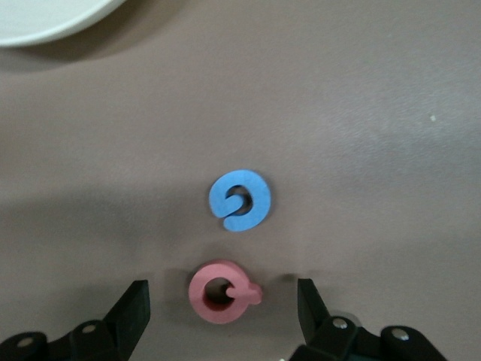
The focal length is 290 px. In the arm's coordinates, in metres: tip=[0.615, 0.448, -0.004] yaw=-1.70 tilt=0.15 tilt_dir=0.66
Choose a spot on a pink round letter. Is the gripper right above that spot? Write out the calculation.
Pink round letter: at (213, 303)
Where the gripper would land: (223, 287)
Offset right in the picture ≈ -0.005 m
Offset up in the picture ≈ -0.009 m
Picture right, in the arm's axes = (cos(yaw), sin(yaw)) = (cos(-1.70), sin(-1.70)) = (-0.129, -0.992)
Picture up, in the arm's axes = (-sin(yaw), cos(yaw)) = (0.992, -0.129)
Move = offset right × picture right + offset up × picture up = -0.005 × (-0.129, -0.992) + (-0.009) × (0.992, -0.129) = (-0.008, 0.006) m
Goal = tip + move = (0.615, 0.448) + (-0.008, 0.006) = (0.607, 0.454) m
Distance to move = √((-0.008)² + 0.006²) = 0.010 m
Lined up (within 0.02 m)? 0.010 < 0.02, so yes
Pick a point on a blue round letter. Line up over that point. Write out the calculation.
Blue round letter: at (239, 200)
Where the gripper would land: (223, 287)
Offset right in the picture ≈ 0.012 m
Offset up in the picture ≈ 0.050 m
Picture right, in the arm's axes = (cos(yaw), sin(yaw)) = (cos(-1.70), sin(-1.70)) = (-0.129, -0.992)
Picture up, in the arm's axes = (-sin(yaw), cos(yaw)) = (0.992, -0.129)
Move = offset right × picture right + offset up × picture up = 0.012 × (-0.129, -0.992) + 0.050 × (0.992, -0.129) = (0.048, -0.018) m
Goal = tip + move = (0.615, 0.448) + (0.048, -0.018) = (0.663, 0.430) m
Distance to move = √(0.048² + (-0.018)²) = 0.051 m
Lined up already (within 0.02 m)? 0.051 ≥ 0.02, so no
